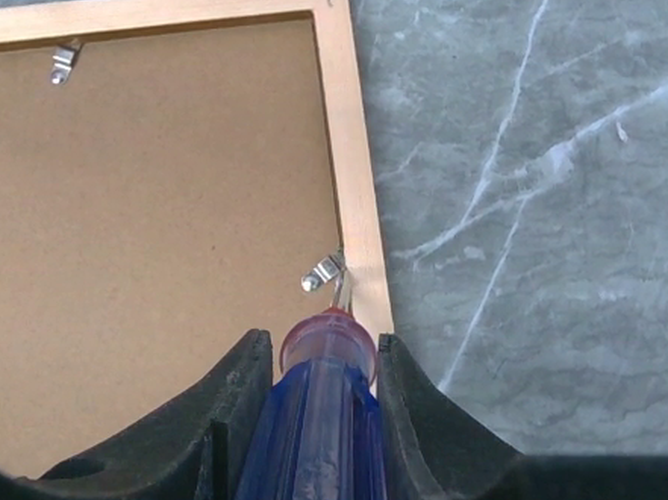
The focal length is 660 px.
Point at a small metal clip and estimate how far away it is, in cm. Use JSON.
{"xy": [330, 267], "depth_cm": 26.5}
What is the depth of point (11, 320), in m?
0.255
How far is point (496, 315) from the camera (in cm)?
27.0
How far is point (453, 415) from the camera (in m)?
0.096
